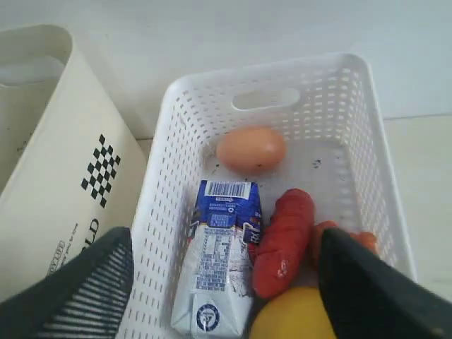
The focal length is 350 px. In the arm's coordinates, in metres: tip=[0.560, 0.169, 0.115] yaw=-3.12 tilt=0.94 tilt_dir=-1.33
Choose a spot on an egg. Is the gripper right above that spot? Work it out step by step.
Egg: at (251, 148)
Where the gripper would land: (272, 301)
Offset right in the picture ≈ -0.011 m
Offset up in the picture ≈ 0.116 m
Picture right, in the arm's axes = (cos(yaw), sin(yaw)) = (cos(-3.12), sin(-3.12)) = (-1.000, -0.022)
Picture up, in the arm's axes = (-sin(yaw), cos(yaw)) = (0.022, -1.000)
Move = offset right × picture right + offset up × picture up = -0.011 × (-1.000, -0.022) + 0.116 × (0.022, -1.000) = (0.014, -0.116) m
New position = tip + move = (0.560, 0.169) + (0.014, -0.116) = (0.574, 0.053) m
Distance to move = √(0.014² + (-0.116)²) = 0.117 m
Lined up (within 0.02 m)? 0.117 ≥ 0.02, so no
